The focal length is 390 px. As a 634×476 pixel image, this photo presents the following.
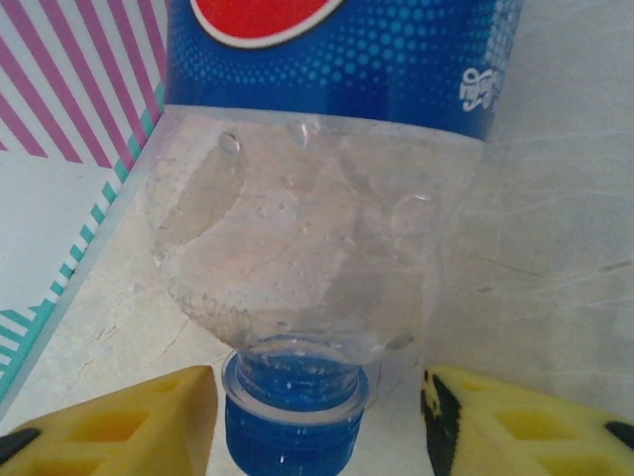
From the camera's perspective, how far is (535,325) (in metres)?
0.08

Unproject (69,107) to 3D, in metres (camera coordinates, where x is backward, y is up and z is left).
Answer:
(-0.134, 0.046, 0.085)

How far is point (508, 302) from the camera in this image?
0.09 metres

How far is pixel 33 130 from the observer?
0.13 meters

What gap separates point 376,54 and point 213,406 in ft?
0.26

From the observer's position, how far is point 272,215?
66mm

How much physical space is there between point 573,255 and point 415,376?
1.75 inches

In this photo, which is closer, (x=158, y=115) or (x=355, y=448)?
(x=355, y=448)

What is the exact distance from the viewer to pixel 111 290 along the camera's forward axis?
0.15 m

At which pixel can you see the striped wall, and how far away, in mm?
(59, 99), 130 mm

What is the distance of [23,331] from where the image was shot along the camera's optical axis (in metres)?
0.19

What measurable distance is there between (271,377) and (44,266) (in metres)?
0.16

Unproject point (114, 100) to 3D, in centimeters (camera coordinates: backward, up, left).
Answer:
(-14.3, 5.1, 7.3)

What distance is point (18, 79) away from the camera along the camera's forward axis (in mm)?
119

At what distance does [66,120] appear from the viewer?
137 millimetres

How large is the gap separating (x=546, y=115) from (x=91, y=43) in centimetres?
13.3

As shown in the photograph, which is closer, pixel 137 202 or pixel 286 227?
pixel 286 227

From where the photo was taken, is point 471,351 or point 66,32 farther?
point 66,32

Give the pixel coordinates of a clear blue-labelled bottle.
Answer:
[307, 228]
